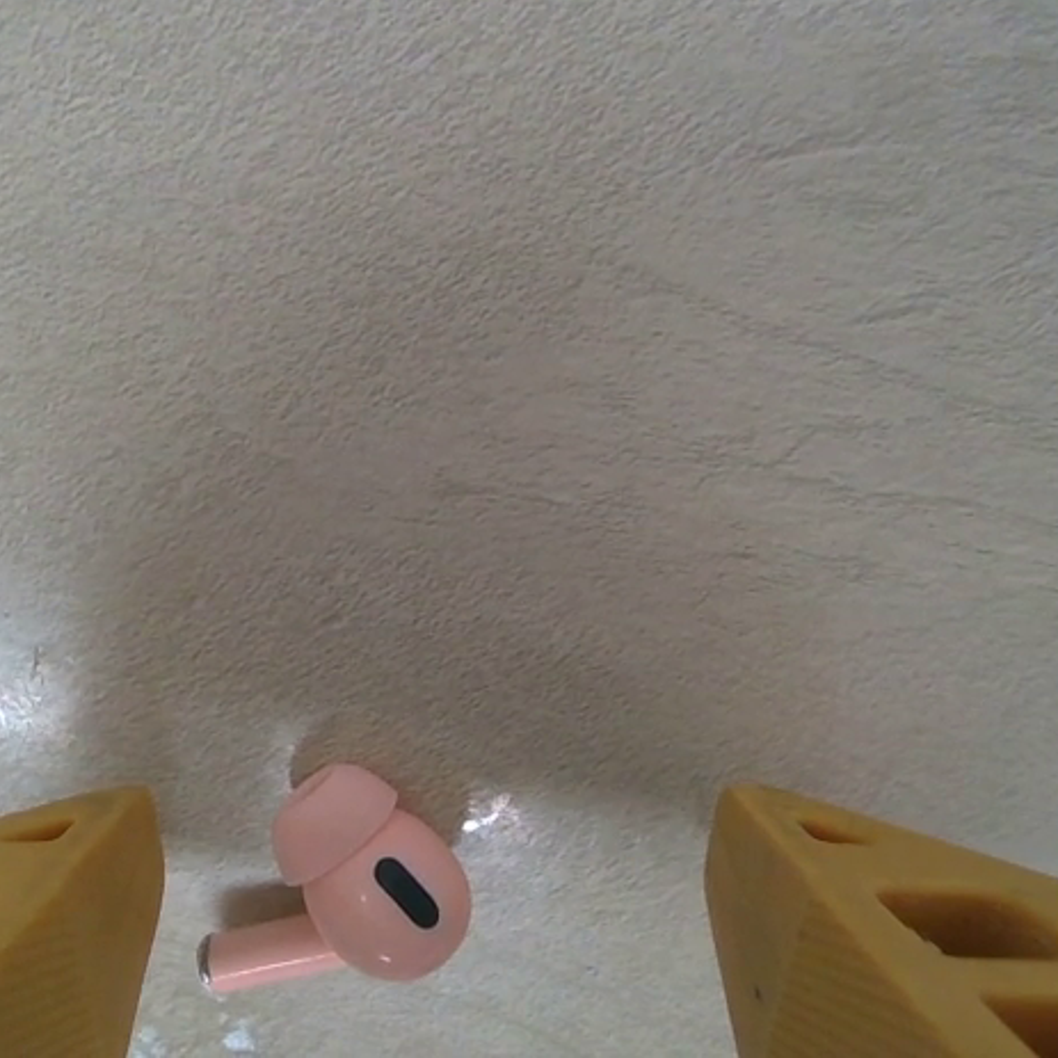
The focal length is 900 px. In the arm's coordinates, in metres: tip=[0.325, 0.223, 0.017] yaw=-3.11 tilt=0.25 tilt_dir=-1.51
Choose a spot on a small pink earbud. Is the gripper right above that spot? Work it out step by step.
Small pink earbud: at (385, 887)
Where the gripper would land: (435, 828)
Offset right in the image ≈ -0.004 m
Offset up in the image ≈ -0.003 m
Image right, in the arm's axes = (cos(yaw), sin(yaw)) = (cos(-3.11), sin(-3.11)) = (-1.000, -0.032)
Image up, in the arm's axes = (-sin(yaw), cos(yaw)) = (0.032, -1.000)
Move = offset right · image right + offset up · image up = -0.004 · (-1.000, -0.032) + (-0.003) · (0.032, -1.000) = (0.004, 0.003) m
Target = tip + move = (0.325, 0.223) + (0.004, 0.003) = (0.329, 0.226) m
Length of the move = √(0.004² + 0.003²) = 0.005 m
Lined up (within 0.02 m)? 0.005 < 0.02, so yes
